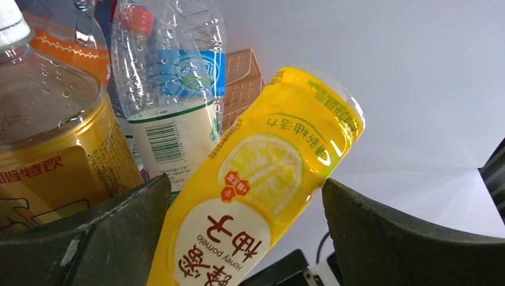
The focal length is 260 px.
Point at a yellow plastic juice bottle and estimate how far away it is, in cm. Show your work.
Position in the image: (284, 145)
Edge pixels: (208, 158), (292, 222)
Size in the image = √((292 - 208)² + (222 - 158)²) = 106 px
Actual size ≈ 5.1 cm
Depth = focal length × actual size / size in the image = 260 × 5.1 / 106 = 12.5 cm
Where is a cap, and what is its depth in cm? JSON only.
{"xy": [13, 22], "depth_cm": 8.6}
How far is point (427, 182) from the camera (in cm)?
98.5
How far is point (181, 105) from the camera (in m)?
0.17
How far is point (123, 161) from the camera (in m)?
0.13
